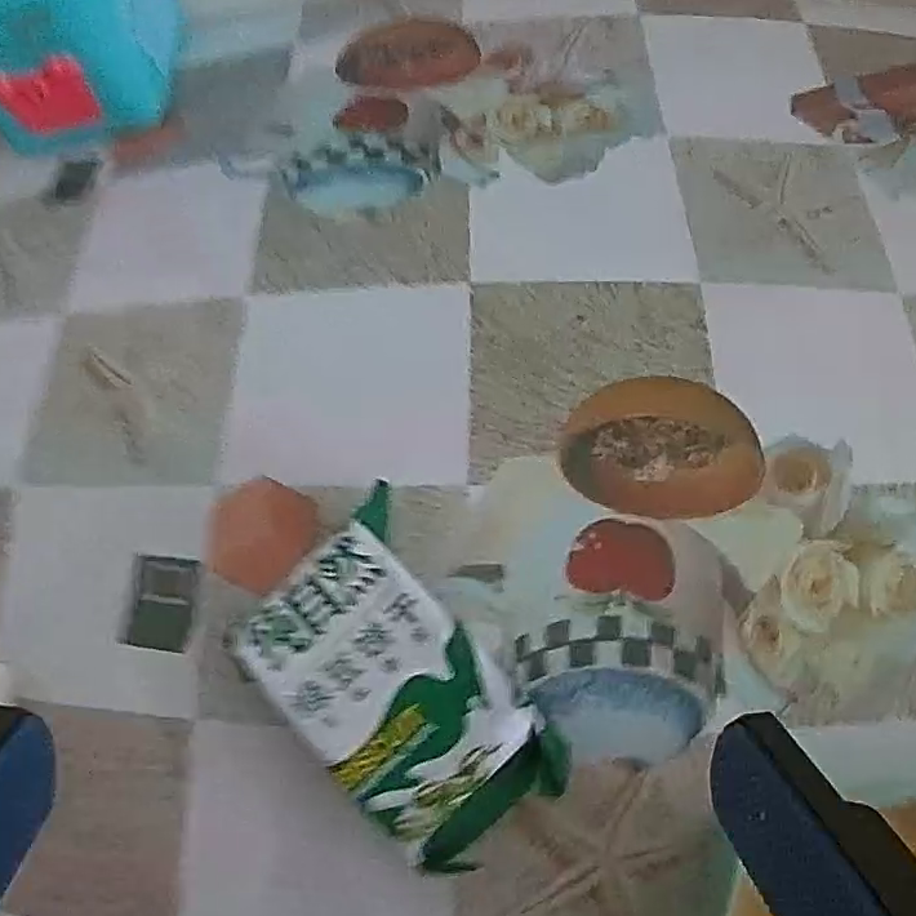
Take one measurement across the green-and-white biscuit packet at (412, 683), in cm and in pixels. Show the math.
Real span ≈ 4.0 cm
Opposite edges: (321, 758), (469, 638)
Apparent span = √((469 − 321)² + (758 − 638)²) = 191 px
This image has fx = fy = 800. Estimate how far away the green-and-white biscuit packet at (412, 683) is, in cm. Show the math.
Distance from the camera = focal length × real span ÷ apparent span = 800 × 4.0 ÷ 191 = 16.8 cm
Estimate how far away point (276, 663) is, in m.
0.17
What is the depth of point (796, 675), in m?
0.17
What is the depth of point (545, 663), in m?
0.18
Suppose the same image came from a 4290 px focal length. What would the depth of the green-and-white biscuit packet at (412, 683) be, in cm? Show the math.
Distance from the camera = focal length × real span ÷ apparent span = 4290 × 4.0 ÷ 191 = 89.8 cm
